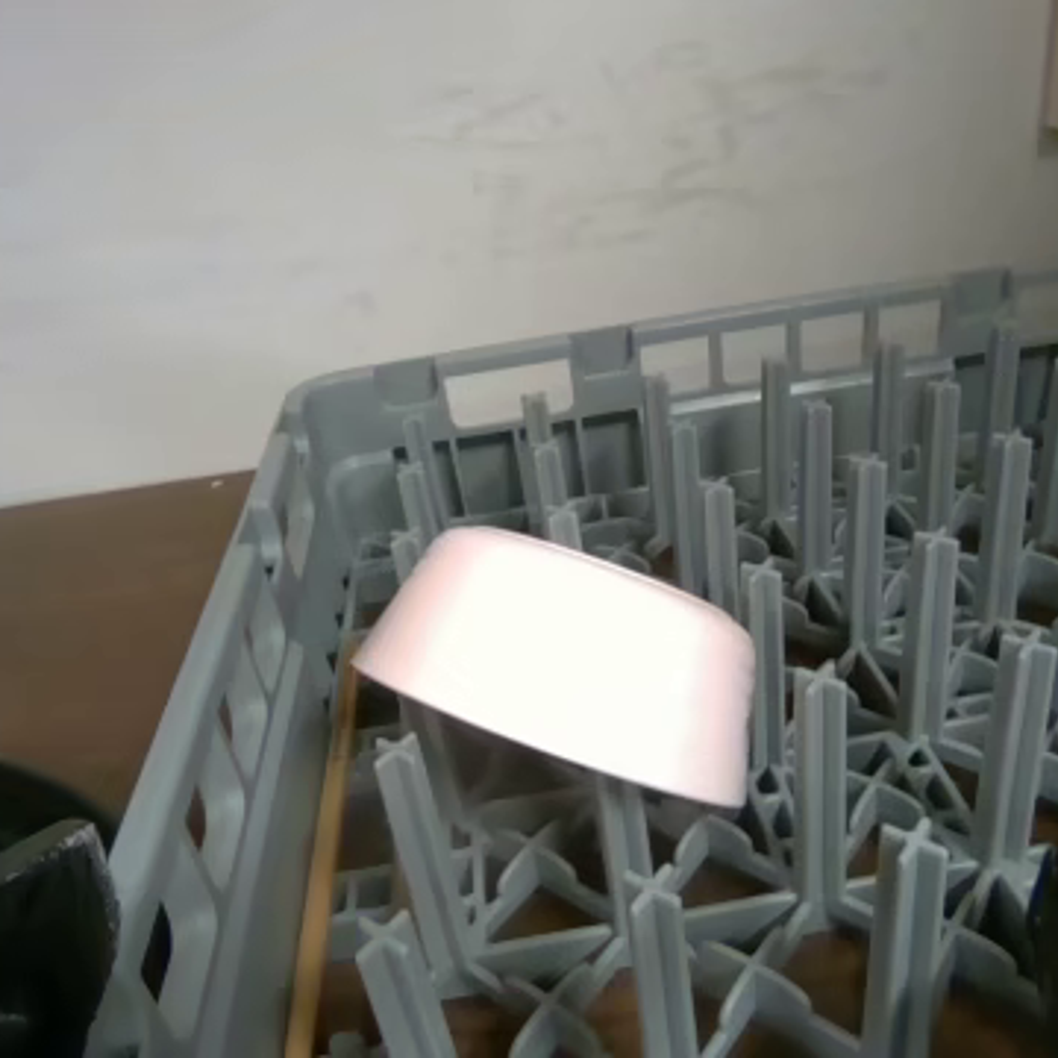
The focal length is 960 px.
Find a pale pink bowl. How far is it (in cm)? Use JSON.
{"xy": [571, 656], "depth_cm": 23.5}
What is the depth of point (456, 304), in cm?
59.6
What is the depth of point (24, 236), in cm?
55.8
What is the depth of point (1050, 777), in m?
0.294
